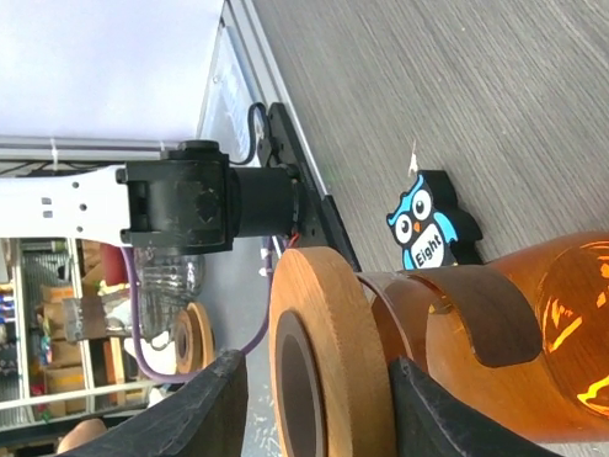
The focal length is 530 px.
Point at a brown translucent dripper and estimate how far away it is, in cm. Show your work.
Pixel: (566, 351)
Edges: (521, 252), (557, 441)
Size in pixels = √((557 - 521)² + (441 - 252)²) = 192 px
Physical size ≈ 6.8 cm
Distance from the camera = focal length × physical size / size in pixels = 530 × 6.8 / 192 = 18.8 cm
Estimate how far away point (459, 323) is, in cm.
16.2
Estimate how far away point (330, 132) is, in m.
0.444
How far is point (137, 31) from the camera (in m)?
0.627
